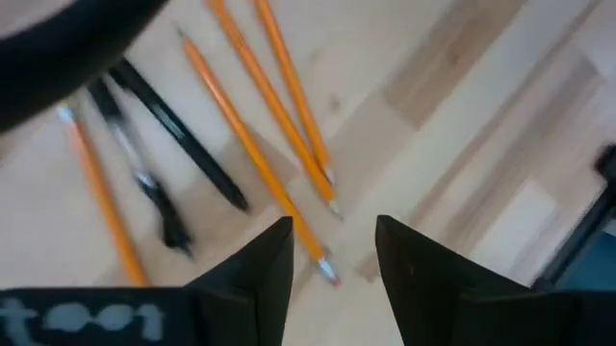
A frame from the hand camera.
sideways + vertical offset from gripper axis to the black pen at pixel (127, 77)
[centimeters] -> 11.7 centimeters to the left / 4.8 centimeters up.
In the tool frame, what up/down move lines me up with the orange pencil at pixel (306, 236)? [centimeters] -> 4.9 centimeters down.
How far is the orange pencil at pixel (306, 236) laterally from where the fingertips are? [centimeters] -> 1.3 centimeters to the left.
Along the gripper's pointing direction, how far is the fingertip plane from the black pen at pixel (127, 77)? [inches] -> Around 3.6 inches.
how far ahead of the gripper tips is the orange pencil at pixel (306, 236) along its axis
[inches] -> Around 3.0 inches.
